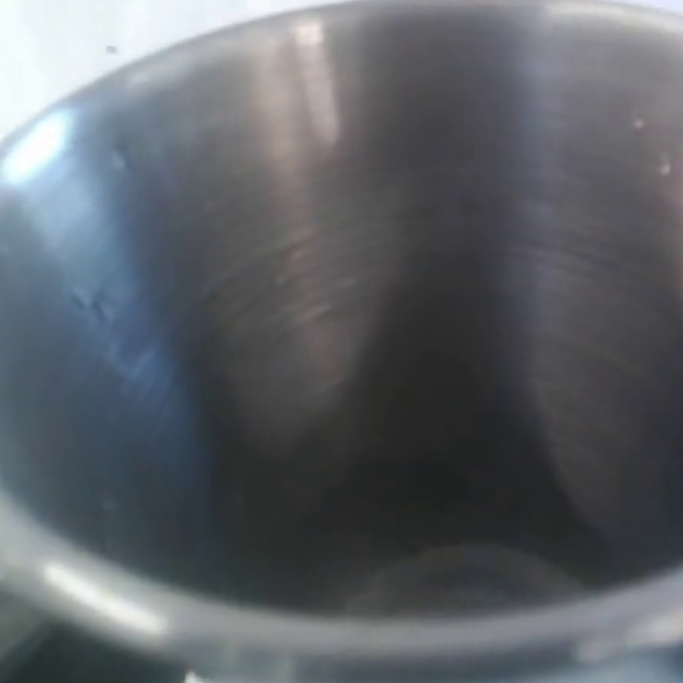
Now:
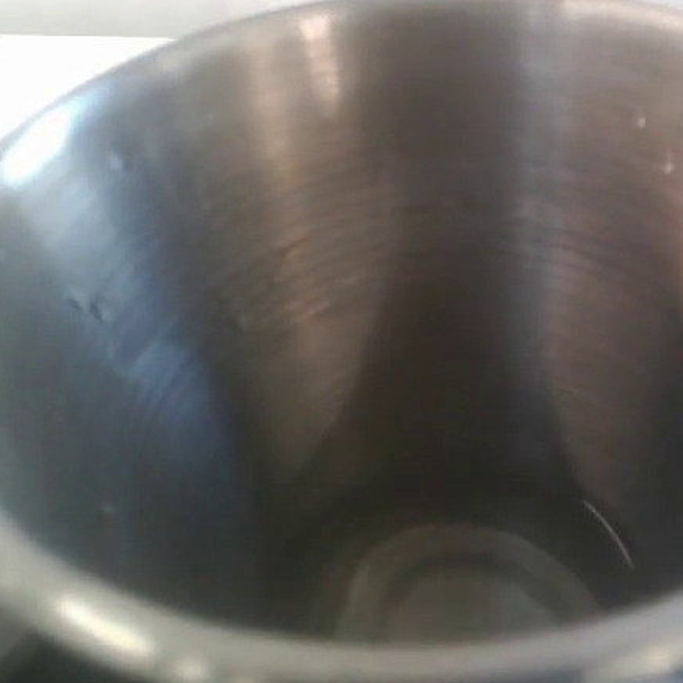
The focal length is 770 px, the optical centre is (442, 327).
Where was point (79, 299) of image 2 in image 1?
moved
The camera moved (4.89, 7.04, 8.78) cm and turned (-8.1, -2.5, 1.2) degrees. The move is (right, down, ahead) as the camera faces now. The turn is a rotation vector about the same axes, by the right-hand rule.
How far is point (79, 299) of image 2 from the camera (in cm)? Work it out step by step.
Same point in image 1: it moved, so can't triangulate
Depth ≈ 9.5 cm
